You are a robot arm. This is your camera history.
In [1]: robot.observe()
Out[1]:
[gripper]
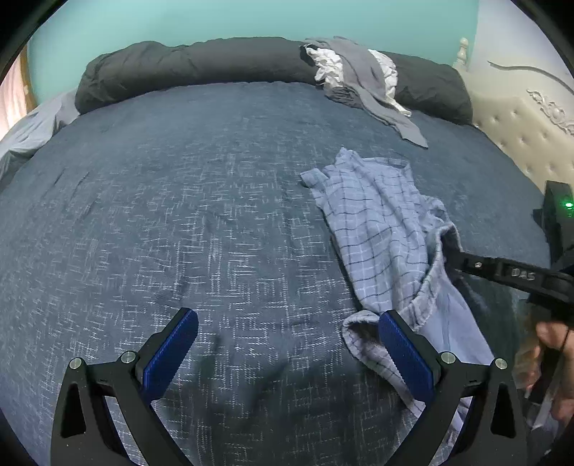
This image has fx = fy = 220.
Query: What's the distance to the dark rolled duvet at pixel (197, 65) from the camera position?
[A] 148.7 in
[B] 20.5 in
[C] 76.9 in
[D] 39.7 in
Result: B
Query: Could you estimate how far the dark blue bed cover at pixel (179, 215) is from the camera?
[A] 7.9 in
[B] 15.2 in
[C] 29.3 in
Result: A
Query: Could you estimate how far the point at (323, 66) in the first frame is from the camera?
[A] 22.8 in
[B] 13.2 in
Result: A
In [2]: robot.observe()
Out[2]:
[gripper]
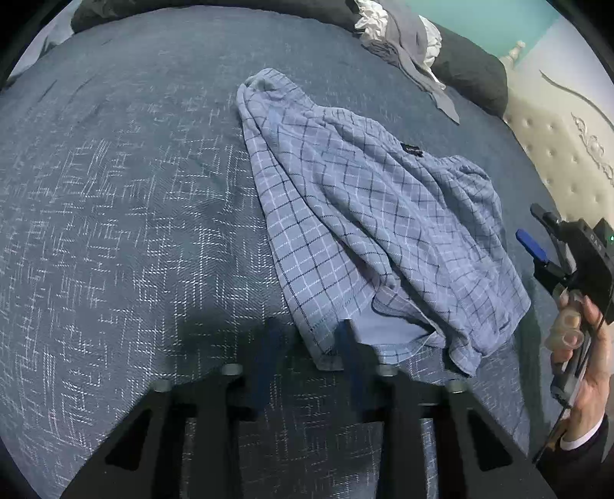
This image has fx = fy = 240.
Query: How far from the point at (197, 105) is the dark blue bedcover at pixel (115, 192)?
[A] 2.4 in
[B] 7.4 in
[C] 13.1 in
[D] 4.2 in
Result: D
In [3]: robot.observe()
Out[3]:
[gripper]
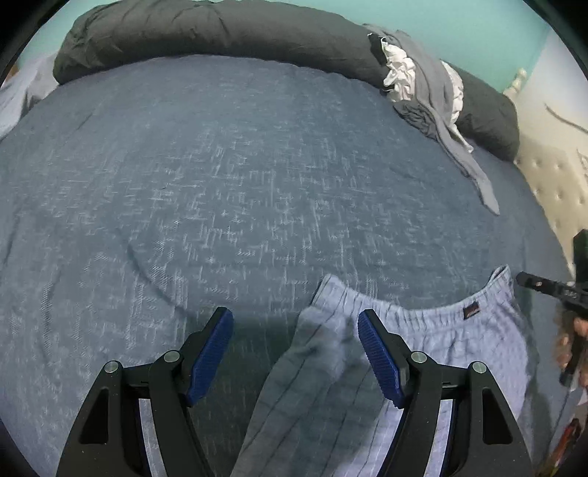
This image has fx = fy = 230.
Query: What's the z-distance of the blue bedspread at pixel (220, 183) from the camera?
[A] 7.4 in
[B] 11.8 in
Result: A
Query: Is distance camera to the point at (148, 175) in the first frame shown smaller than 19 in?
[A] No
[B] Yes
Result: B
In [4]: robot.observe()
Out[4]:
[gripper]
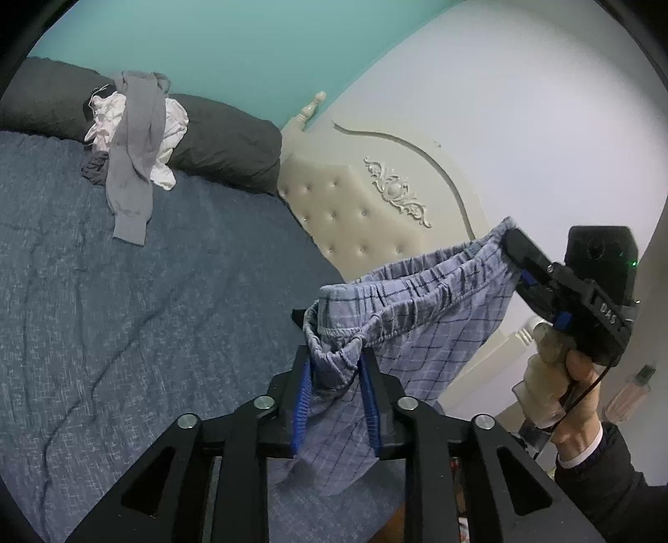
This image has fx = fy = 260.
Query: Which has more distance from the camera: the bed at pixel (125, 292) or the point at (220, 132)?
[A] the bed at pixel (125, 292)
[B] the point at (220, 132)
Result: B
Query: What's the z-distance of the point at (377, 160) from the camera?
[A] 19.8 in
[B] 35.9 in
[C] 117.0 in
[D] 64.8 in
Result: B
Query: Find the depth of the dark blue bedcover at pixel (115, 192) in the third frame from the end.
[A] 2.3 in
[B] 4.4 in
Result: B
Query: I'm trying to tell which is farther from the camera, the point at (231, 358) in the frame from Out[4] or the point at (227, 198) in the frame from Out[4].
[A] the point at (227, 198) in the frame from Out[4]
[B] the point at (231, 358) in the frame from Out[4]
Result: A
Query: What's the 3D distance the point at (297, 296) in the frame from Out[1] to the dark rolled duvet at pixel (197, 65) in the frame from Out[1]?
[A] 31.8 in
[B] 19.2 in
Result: A
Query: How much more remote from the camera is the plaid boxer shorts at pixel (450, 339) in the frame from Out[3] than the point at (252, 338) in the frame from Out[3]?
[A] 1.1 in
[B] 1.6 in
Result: A
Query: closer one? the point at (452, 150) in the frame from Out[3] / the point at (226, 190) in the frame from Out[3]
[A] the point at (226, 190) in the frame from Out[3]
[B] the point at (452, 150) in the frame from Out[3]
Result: A
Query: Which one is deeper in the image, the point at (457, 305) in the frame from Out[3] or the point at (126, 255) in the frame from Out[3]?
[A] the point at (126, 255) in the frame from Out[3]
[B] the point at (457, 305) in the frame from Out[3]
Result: B
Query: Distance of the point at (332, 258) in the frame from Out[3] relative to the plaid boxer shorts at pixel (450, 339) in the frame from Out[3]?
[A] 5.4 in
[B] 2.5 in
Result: A
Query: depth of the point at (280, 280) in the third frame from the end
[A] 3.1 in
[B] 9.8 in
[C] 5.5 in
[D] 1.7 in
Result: C
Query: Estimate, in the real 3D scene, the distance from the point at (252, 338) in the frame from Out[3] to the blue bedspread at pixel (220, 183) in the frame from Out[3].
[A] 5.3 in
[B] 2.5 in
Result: A
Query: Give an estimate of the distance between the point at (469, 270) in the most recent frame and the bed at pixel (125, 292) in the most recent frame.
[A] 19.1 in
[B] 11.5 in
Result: A
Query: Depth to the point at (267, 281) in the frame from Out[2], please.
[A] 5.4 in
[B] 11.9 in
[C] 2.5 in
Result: A
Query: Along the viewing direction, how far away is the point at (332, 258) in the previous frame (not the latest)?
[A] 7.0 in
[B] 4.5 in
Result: A
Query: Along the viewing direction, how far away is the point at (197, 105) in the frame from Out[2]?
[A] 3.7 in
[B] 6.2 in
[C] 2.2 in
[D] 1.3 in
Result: B
